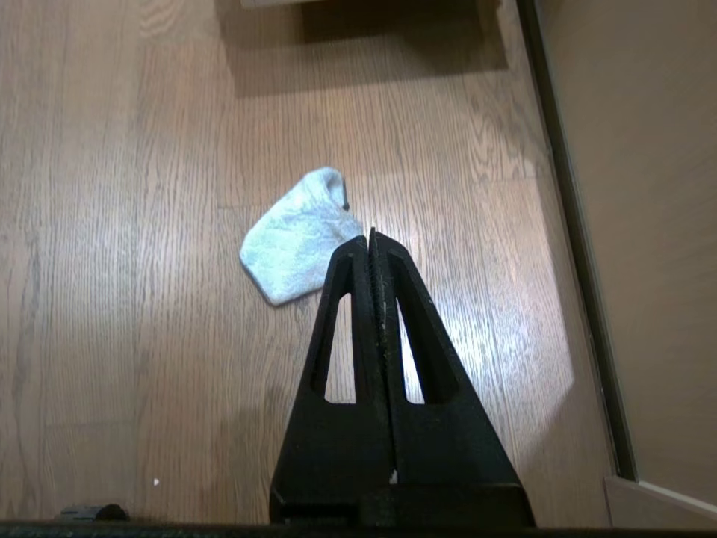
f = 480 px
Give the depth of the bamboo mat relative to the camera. bamboo mat not found
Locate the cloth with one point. <299, 235>
